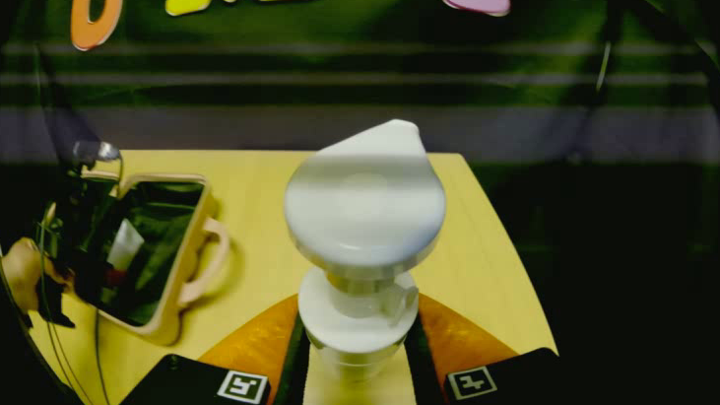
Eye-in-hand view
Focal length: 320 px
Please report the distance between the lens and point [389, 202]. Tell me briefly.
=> Somewhere near 7.7 centimetres.
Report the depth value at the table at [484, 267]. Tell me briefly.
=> Looks like 51.0 centimetres.
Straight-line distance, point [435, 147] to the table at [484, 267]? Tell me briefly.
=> Roughly 38.8 centimetres in a straight line.
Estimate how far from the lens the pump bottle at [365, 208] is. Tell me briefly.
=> Estimated at 7.6 centimetres.
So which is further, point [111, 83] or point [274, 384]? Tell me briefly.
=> Point [111, 83], by depth.
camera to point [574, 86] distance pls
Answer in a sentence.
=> It's about 64.9 centimetres away.
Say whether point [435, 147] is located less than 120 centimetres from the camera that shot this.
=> yes
